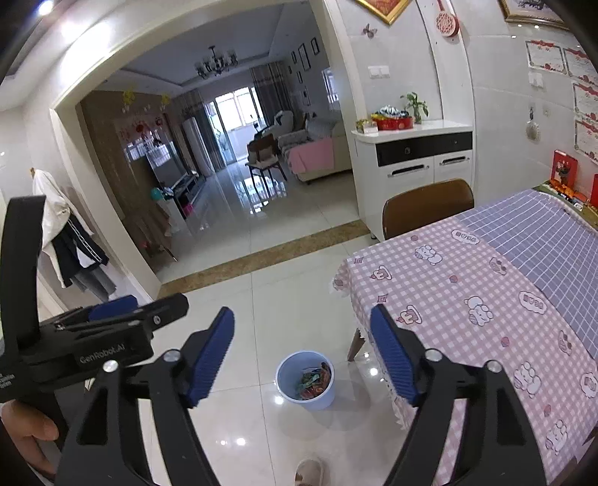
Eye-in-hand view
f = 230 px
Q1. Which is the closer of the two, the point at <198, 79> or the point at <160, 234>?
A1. The point at <160, 234>

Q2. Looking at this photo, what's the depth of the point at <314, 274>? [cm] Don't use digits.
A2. One hundred sixty-eight centimetres

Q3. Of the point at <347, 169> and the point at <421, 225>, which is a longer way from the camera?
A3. The point at <347, 169>

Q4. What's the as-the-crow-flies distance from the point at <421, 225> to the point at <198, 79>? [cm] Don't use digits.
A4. Six hundred fifteen centimetres

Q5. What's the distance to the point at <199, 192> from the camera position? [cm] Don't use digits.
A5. Four hundred forty-five centimetres

